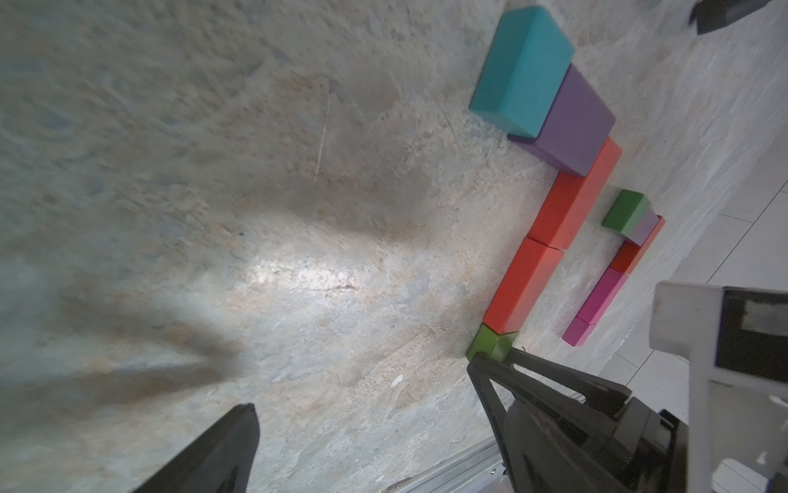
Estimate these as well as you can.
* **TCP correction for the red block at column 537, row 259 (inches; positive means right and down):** [+3.6, -0.5]
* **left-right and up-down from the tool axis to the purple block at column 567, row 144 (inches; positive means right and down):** [+3.3, -2.9]
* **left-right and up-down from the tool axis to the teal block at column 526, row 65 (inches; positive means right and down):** [+1.9, -3.9]
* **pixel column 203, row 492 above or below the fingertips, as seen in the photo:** below
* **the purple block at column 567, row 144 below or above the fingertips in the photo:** above
